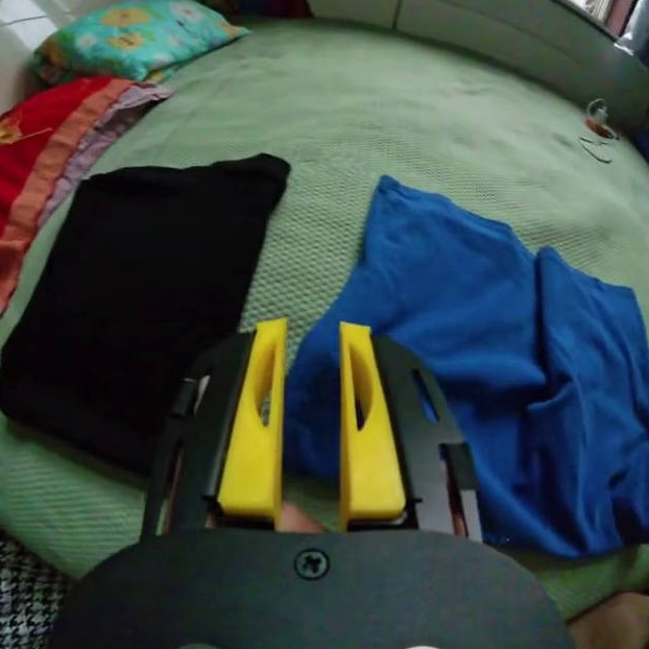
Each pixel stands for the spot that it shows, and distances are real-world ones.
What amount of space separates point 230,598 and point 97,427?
0.231 m

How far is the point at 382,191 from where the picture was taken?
0.978 feet

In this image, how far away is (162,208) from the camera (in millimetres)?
268

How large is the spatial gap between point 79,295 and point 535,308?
1.525ft

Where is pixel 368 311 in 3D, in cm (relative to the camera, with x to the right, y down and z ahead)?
(3.6, -1.1, 23.8)

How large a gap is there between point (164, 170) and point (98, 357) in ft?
0.753

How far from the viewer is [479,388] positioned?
22.2 centimetres

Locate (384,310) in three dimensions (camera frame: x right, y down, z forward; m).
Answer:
(0.050, -0.012, 0.242)

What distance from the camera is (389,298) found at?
0.248 m

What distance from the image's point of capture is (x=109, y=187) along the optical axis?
27.2 centimetres

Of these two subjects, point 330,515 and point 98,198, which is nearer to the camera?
point 330,515

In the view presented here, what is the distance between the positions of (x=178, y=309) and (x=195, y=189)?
0.467ft

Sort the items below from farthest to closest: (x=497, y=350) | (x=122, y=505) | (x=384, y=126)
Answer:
(x=384, y=126) > (x=497, y=350) > (x=122, y=505)

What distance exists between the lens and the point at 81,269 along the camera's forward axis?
0.761 ft

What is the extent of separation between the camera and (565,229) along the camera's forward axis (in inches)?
12.95

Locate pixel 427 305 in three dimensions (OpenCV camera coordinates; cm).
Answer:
(9.2, -1.8, 25.4)

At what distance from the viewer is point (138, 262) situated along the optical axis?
241mm

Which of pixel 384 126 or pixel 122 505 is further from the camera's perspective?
pixel 384 126

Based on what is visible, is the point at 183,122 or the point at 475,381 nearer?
the point at 475,381

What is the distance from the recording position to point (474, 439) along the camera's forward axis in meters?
0.210

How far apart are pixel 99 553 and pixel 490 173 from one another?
0.645m

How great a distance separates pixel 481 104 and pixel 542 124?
0.210 m

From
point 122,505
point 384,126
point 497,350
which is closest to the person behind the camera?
point 122,505
